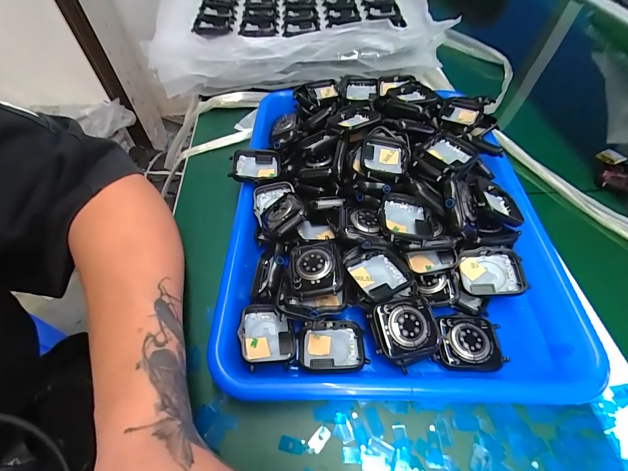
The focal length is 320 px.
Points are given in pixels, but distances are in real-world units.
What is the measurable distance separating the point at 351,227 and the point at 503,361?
135 mm

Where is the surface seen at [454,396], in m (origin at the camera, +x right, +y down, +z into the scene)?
(0.082, 0.094, 0.185)

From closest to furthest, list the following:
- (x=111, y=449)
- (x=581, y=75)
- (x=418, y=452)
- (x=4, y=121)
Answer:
(x=111, y=449), (x=418, y=452), (x=4, y=121), (x=581, y=75)

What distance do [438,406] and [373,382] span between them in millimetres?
53

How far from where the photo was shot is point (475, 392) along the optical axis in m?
0.185

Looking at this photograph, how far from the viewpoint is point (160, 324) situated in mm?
175

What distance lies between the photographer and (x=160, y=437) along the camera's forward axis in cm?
13.0

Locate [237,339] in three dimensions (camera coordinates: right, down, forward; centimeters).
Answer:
(-5.2, 7.1, 21.5)

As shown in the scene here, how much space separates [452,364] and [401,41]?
0.343m

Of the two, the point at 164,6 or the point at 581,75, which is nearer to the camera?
the point at 164,6

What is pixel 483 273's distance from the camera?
0.242 m

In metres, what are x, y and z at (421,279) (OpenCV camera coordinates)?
(0.079, 0.033, 0.233)

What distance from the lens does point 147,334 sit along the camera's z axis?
16.8 centimetres

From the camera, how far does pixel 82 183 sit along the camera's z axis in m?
0.235

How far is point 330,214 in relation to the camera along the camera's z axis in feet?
0.859

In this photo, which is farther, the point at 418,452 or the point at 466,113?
the point at 466,113

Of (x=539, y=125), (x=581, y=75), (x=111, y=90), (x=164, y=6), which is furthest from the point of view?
(x=111, y=90)

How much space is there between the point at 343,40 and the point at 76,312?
2.161 feet

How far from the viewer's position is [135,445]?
126mm

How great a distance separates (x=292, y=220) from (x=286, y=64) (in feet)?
0.767

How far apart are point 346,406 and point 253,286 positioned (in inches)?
4.36

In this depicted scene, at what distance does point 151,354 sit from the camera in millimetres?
160

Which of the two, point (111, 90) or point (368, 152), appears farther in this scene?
point (111, 90)
